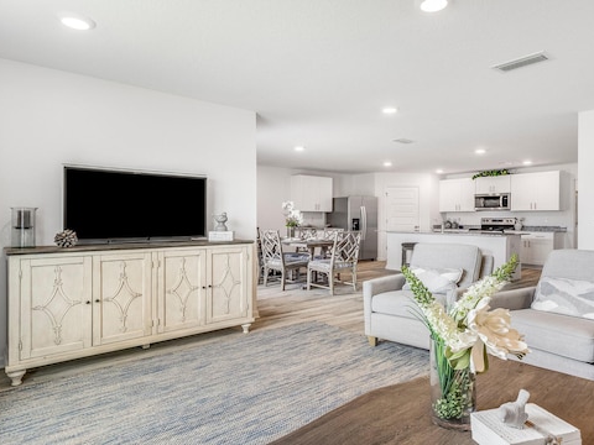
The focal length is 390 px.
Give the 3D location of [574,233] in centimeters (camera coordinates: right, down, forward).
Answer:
(606, 23, 811)

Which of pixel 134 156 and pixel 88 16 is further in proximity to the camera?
pixel 134 156

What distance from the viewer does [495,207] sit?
9041 millimetres

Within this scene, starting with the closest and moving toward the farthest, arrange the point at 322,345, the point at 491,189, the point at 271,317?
the point at 322,345
the point at 271,317
the point at 491,189

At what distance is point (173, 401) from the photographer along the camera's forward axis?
255cm

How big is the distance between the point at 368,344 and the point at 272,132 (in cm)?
336

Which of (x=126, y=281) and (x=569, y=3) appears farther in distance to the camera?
(x=126, y=281)

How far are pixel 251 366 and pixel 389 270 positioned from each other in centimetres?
574

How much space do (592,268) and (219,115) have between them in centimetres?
371

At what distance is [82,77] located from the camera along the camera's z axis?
3.53 m

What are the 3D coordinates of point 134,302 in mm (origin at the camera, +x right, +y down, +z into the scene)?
(-1354, 669, 3338)

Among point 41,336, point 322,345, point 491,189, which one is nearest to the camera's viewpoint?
point 41,336

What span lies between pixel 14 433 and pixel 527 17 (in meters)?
3.81

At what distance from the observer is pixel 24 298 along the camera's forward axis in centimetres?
287

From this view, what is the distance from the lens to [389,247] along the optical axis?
841cm

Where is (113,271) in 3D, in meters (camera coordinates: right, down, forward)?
(-1.48, 0.40, 3.24)

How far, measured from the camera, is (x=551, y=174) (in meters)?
8.04

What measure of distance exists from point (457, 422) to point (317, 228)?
8811 mm

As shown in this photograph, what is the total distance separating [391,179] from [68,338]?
8.59 metres

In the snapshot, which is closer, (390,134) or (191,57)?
(191,57)

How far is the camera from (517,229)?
8.84 metres

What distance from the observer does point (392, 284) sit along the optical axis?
3.67m

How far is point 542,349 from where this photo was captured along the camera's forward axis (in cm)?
241
